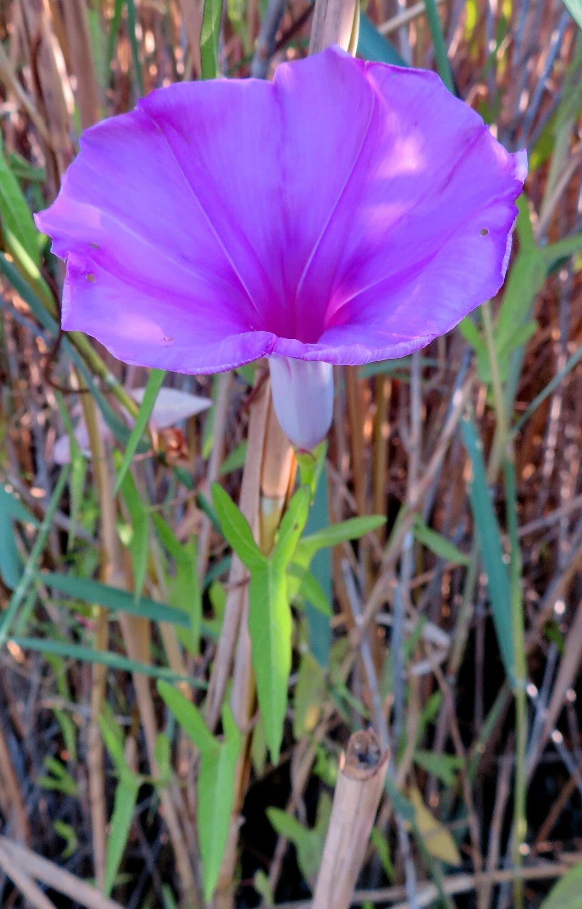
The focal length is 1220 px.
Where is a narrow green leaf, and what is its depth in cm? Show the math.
Location: (490, 548)
Opposite edges: (466, 417), (514, 683)
Size in the image = √((514 - 466)² + (683 - 417)²) = 270 px
Real size ≈ 6.5 cm
Distance = focal length · real size / size in the image = 1220 · 6.5 / 270 = 29.4 cm
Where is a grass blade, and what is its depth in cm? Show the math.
Location: (140, 423)
Opposite edges: (114, 494), (160, 369)
Size in the image = √((160 - 114)² + (494 - 369)²) = 133 px
Real size ≈ 2.4 cm
Distance = focal length · real size / size in the image = 1220 · 2.4 / 133 = 22.0 cm
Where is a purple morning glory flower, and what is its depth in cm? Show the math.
Location: (283, 225)
Opposite edges: (58, 254), (520, 189)
Size in the image = √((520 - 58)² + (254 - 189)²) = 467 px
Real size ≈ 7.2 cm
Distance = focal length · real size / size in the image = 1220 · 7.2 / 467 = 18.8 cm
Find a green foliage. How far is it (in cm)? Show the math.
Location: (266, 604)
Opposite edges: (217, 484), (277, 759)
Size in the image = √((277 - 217)² + (759 - 484)²) = 281 px
Real size ≈ 5.2 cm
Distance = focal length · real size / size in the image = 1220 · 5.2 / 281 = 22.6 cm
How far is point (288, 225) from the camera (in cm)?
20.3
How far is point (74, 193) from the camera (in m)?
0.183
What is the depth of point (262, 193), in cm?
19.8
